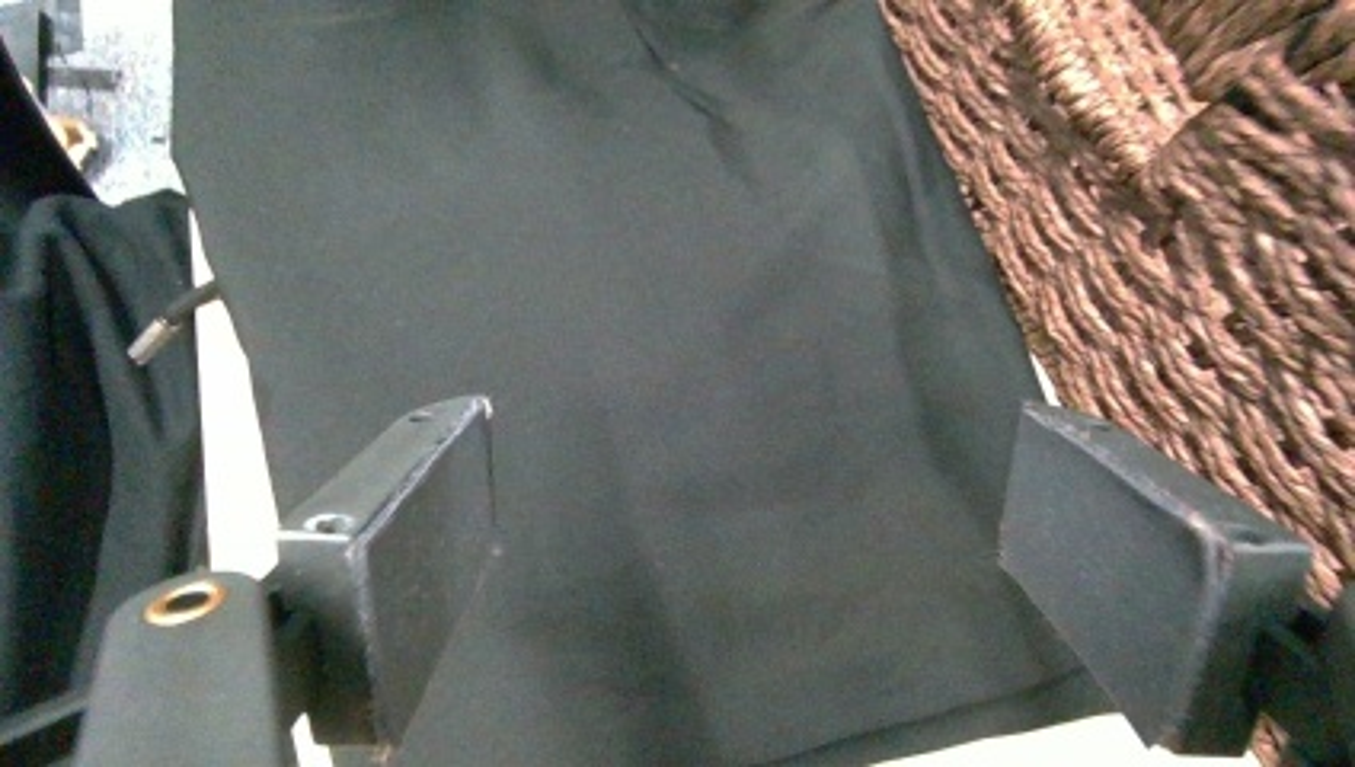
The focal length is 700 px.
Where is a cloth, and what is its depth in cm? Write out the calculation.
Position in the image: (608, 241)
Opposite edges: (254, 383), (1037, 383)
Size in the image = 1037 − 254 = 783 px
Real size ≈ 21.2 cm
Distance from the camera = focal length × real size / size in the image = 700 × 21.2 / 783 = 19.0 cm
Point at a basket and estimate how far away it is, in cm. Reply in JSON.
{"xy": [1184, 206], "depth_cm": 15.2}
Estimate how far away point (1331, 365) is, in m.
0.132
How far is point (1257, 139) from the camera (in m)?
0.131
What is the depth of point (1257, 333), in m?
0.143
